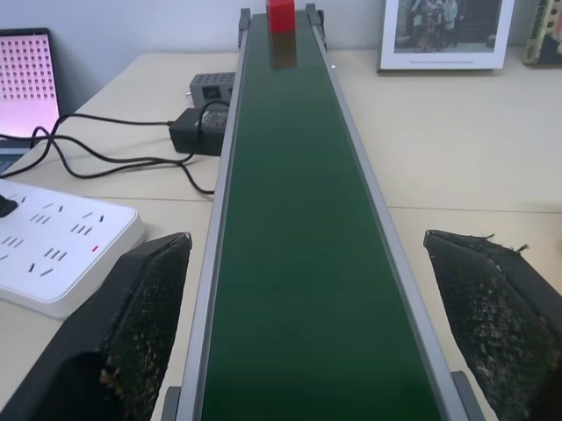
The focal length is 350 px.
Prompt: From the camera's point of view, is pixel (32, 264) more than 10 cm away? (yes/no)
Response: yes

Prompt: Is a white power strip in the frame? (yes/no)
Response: yes

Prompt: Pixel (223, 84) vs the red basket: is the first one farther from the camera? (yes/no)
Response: No red basket in view, so I can't say.

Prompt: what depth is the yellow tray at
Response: The camera can't see the yellow tray from here.

